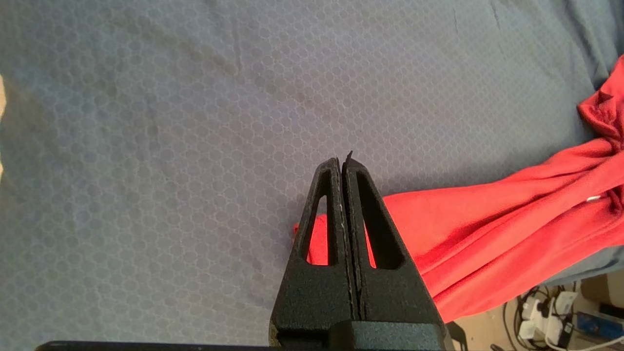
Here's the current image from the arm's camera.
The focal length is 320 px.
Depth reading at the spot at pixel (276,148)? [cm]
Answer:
19.9
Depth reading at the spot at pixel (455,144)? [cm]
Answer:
26.8
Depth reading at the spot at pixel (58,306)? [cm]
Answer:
16.6
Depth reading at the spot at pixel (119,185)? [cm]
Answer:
16.7
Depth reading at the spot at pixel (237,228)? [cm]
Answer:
18.8
